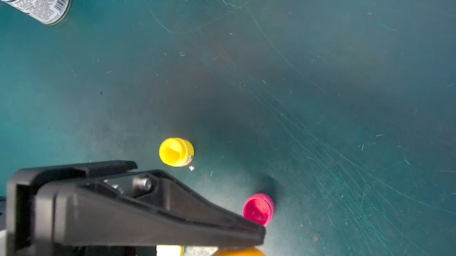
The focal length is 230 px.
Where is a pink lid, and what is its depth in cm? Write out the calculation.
Position in the image: (259, 205)
Edges: (245, 202), (273, 213)
Apparent span = sqrt((273 - 245)**2 + (213 - 202)**2) = 30 px
Physical span ~ 3.2 cm
Depth = focal length * physical span / apparent span = 230 * 3.2 / 30 = 24.5 cm
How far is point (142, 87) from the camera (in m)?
0.335
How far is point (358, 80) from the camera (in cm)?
26.5
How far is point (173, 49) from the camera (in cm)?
32.7
